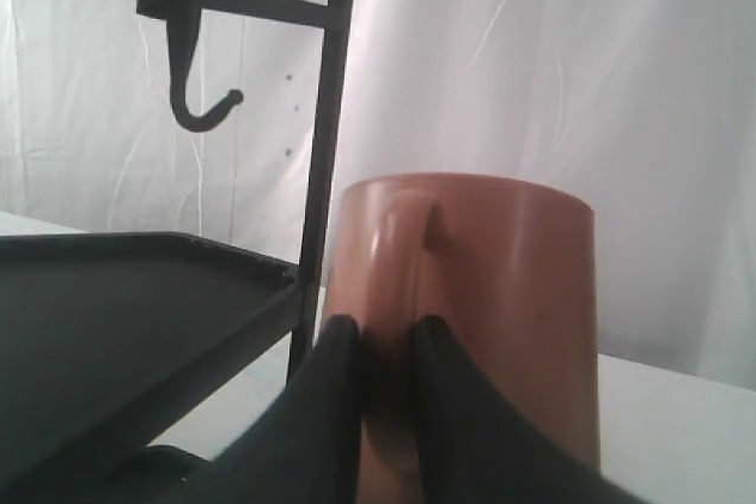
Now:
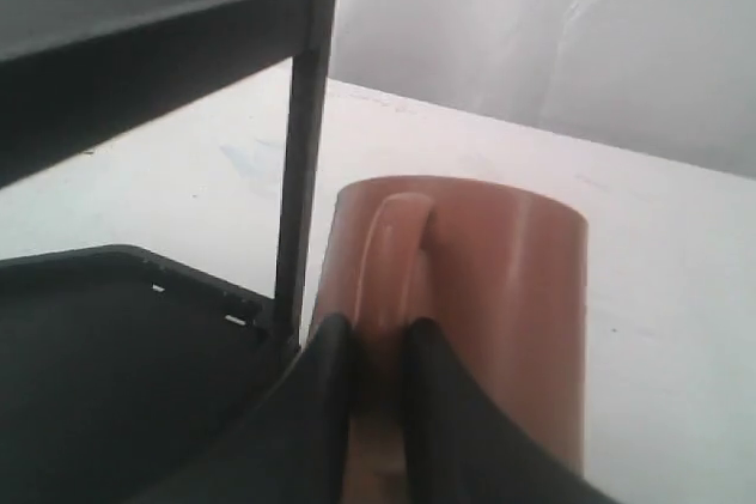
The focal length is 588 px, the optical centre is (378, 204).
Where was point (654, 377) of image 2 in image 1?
out of view
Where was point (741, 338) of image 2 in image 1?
out of view
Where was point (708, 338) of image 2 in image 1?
out of view
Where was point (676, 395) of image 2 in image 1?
out of view
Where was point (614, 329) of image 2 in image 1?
out of view
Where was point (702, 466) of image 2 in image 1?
out of view
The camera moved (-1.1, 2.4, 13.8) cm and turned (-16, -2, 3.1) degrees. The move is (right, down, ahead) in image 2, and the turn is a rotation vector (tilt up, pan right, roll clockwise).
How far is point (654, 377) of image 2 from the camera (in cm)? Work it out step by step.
Match in image 1: out of view, so can't triangulate
Estimated depth: about 31.4 cm
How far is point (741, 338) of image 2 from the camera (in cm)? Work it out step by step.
Match in image 1: out of view, so can't triangulate
Estimated depth: about 34.9 cm
